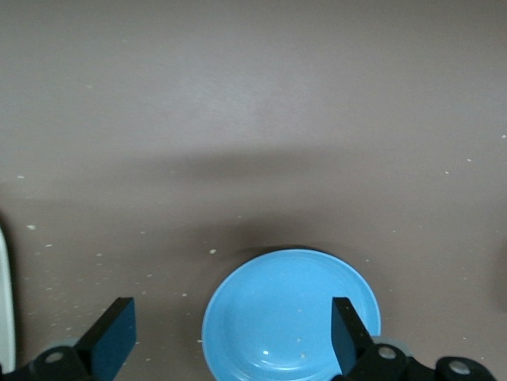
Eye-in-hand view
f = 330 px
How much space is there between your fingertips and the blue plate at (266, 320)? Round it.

0.24 m

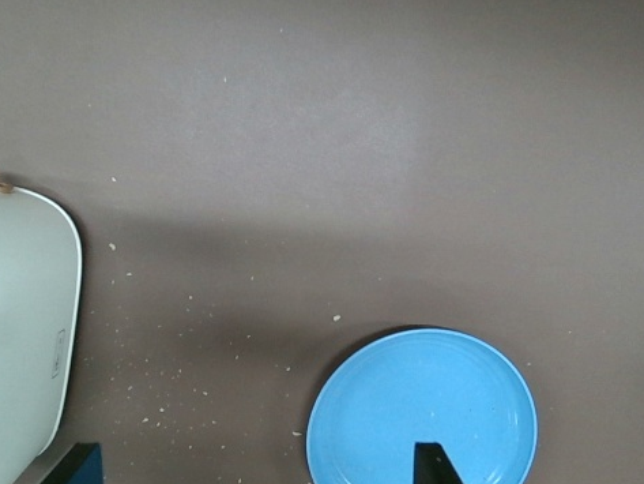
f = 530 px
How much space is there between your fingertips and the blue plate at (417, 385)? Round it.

0.32 m

